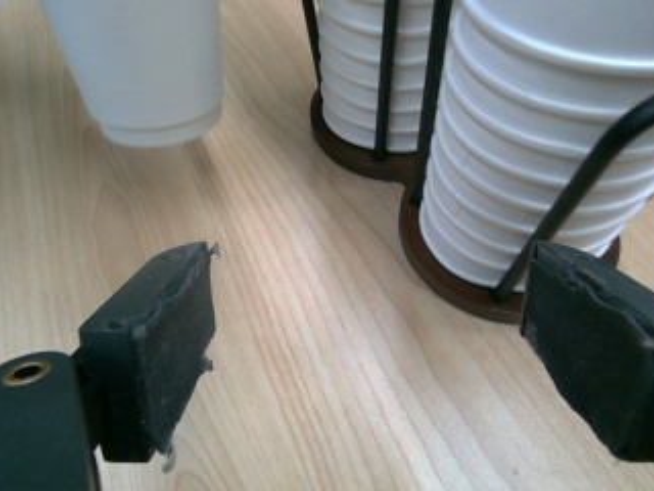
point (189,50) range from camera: 0.190 metres
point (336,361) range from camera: 0.199 metres
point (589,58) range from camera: 0.109 metres
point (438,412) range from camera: 0.184 metres
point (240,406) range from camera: 0.190 metres
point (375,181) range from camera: 0.257 metres
